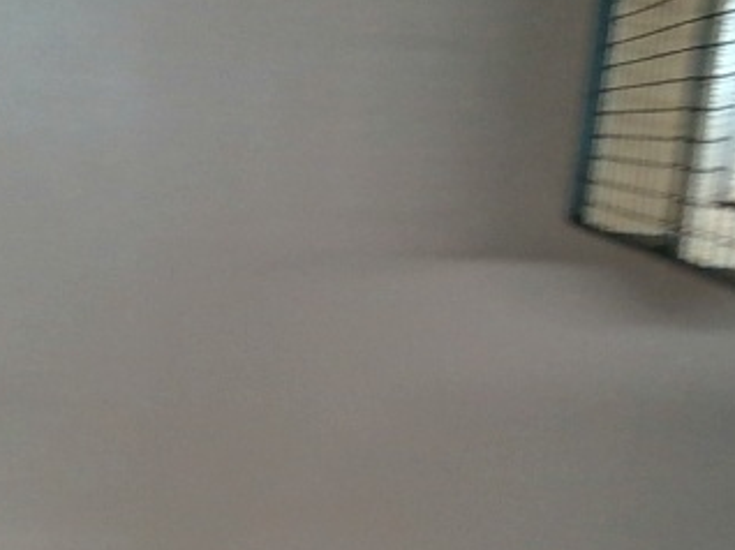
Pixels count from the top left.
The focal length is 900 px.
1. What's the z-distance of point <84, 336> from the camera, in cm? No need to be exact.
57 centimetres
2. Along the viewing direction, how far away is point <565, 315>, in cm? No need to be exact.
58 centimetres
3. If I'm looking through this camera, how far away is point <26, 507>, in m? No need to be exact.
0.59 metres
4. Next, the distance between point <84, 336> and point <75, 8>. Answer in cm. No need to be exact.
20 centimetres
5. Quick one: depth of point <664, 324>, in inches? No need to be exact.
23 inches
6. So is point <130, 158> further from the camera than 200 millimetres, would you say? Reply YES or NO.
YES
